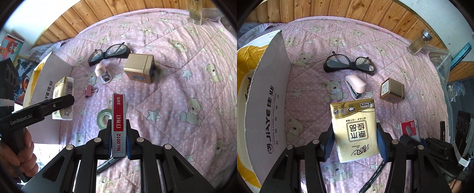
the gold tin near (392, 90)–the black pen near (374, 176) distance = 22.2 cm
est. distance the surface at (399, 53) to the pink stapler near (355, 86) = 33.8 cm
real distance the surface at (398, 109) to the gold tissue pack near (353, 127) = 20.1 cm
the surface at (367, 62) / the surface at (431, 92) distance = 39.3 cm
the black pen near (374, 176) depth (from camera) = 16.5 cm
